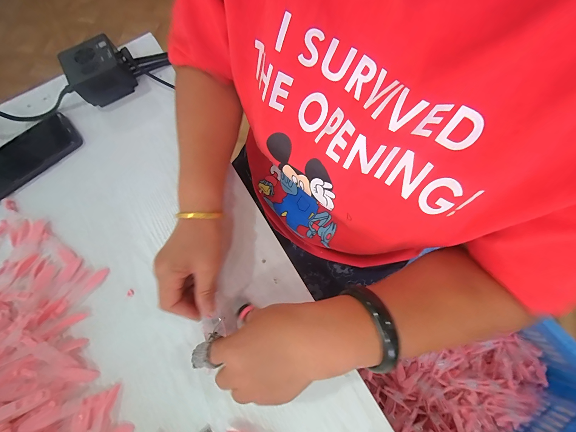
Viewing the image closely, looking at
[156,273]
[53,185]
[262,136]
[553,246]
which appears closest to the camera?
[553,246]

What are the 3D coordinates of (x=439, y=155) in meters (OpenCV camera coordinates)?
(0.107, -0.043, 0.178)

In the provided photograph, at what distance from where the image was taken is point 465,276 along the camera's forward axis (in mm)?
218

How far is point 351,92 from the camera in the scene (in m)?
0.20

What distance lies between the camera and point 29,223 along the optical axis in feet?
1.13

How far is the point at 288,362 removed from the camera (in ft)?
0.66

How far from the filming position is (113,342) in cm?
29.6

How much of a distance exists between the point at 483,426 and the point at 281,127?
861 mm

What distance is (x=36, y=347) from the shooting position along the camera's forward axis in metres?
0.28

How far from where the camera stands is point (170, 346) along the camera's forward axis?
29.1 centimetres

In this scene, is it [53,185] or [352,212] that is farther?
[53,185]

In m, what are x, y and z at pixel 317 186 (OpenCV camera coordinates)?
(0.030, -0.030, 0.256)

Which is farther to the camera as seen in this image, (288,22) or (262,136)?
(262,136)

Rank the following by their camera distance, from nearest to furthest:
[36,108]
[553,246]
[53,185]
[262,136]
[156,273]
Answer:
[553,246], [156,273], [262,136], [53,185], [36,108]

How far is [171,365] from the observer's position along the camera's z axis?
285mm

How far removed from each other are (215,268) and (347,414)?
0.21 meters

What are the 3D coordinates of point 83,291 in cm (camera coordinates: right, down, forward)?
(-25.3, 9.4, 31.1)

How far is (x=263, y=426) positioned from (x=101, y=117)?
0.49m

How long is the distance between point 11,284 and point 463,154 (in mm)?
497

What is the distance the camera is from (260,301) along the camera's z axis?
0.981 feet

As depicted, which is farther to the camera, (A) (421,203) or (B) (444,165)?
(A) (421,203)

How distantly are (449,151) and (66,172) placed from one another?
1.572 feet

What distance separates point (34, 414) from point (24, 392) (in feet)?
0.09
